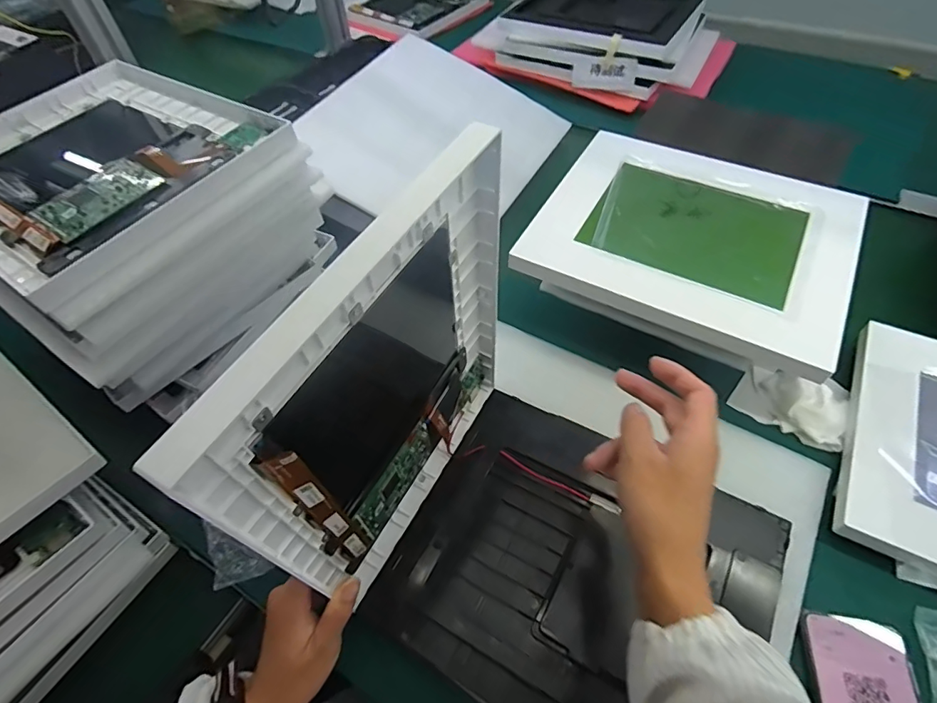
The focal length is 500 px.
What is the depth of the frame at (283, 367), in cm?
35.9
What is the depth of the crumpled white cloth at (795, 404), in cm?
50.7
